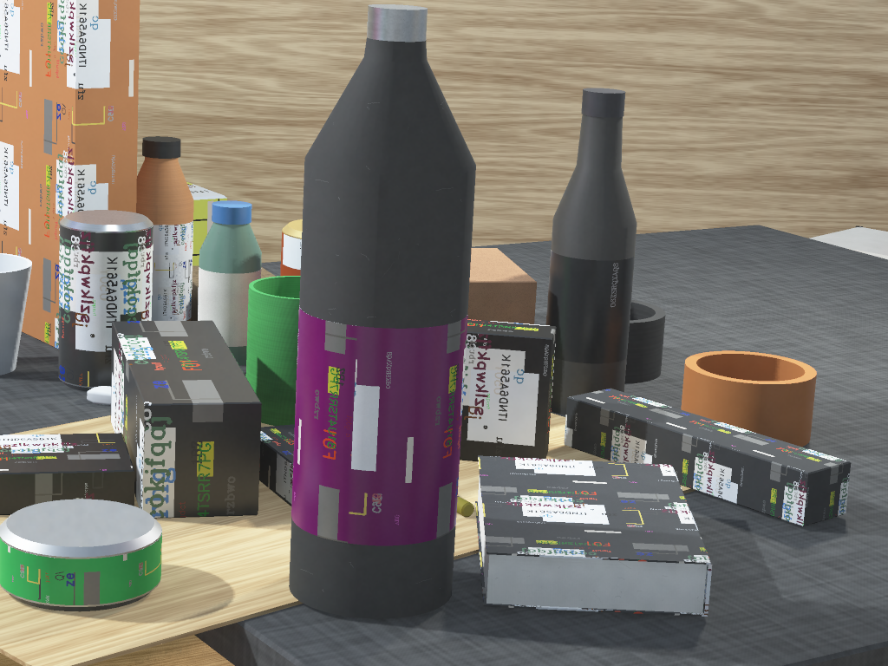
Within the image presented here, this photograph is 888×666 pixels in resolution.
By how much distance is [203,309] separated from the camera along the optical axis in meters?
1.548

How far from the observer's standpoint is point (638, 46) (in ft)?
12.531

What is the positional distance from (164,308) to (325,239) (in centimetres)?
60.5

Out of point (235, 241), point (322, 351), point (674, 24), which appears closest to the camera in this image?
point (322, 351)

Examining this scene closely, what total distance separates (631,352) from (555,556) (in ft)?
1.631

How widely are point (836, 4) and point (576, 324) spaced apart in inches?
100.38

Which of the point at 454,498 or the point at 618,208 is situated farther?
the point at 618,208

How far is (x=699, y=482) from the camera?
1297 millimetres

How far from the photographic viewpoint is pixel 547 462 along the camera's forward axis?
1239 mm

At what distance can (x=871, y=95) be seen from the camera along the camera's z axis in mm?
3887

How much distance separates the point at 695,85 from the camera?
384.8 centimetres

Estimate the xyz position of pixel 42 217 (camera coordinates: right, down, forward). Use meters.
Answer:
(-0.308, -0.089, 1.568)

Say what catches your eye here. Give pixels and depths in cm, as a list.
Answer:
- box (710, 455): 128.7 cm

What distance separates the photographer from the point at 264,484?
4.152ft

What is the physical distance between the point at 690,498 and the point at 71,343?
461 mm

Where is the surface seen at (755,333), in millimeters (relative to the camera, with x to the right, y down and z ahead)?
(267, 0, 1750)

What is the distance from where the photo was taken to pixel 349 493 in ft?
3.424

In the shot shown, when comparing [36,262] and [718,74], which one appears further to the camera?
[718,74]
